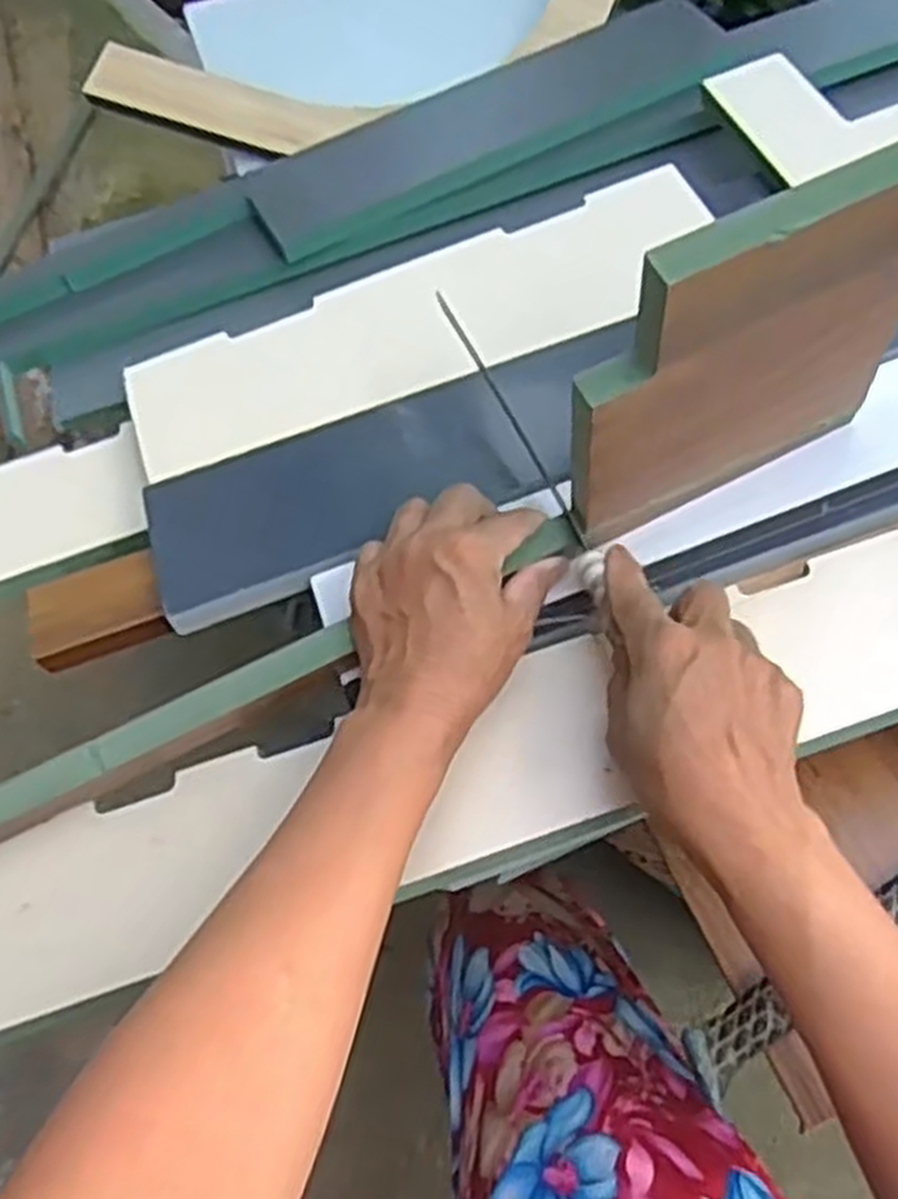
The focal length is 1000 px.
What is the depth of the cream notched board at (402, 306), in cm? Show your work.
Edge pixels: (136, 435), (711, 217)
True span ~ 38.7 cm
Span in the image = sqrt((711 - 136)**2 + (435 - 217)**2) = 615 px
Depth = focal length * true span / span in the image = 1000 * 38.7 / 615 = 62.9 cm
